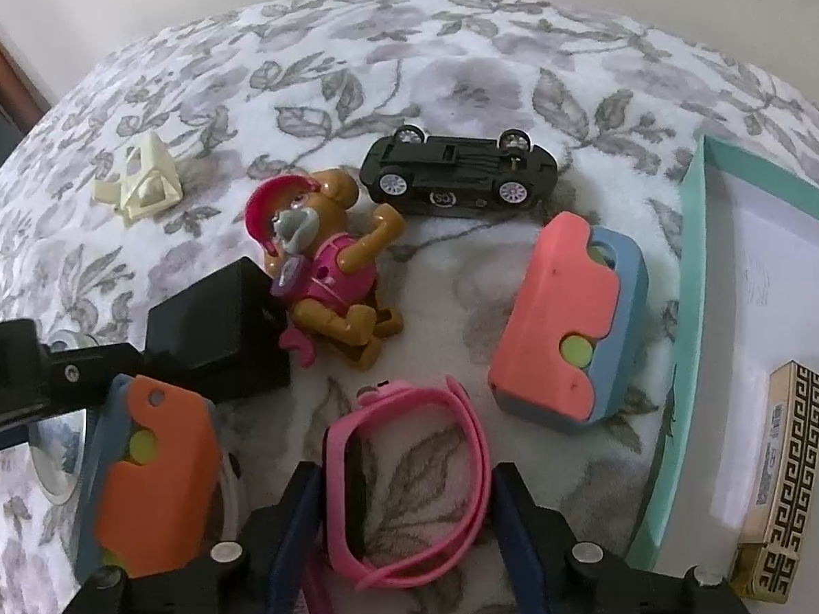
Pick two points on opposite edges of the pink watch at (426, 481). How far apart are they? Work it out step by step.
Actual span ≈ 4.6 cm
Edge pixels: (326, 486), (490, 479)
Span in pixels = √((490 - 326)² + (486 - 479)²) = 164 px
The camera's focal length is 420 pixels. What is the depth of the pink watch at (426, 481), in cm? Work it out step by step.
Depth = focal length · actual span / span in pixels = 420 · 4.6 / 164 = 11.8 cm
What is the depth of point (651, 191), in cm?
15.1
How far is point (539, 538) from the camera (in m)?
0.083
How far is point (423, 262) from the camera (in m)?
0.157
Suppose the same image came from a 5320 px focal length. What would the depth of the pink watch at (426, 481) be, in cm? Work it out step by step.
Depth = focal length · actual span / span in pixels = 5320 · 4.6 / 164 = 149.2 cm
